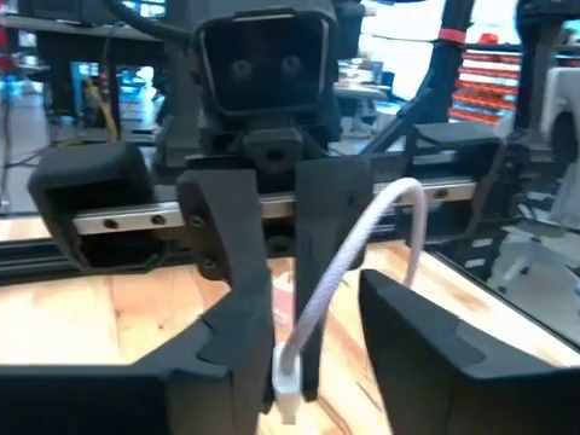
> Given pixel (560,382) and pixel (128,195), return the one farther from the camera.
Pixel (128,195)
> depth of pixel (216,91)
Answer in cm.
15.4 cm
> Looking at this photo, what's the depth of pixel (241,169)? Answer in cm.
14.4 cm
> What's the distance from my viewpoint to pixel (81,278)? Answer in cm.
44.3 cm
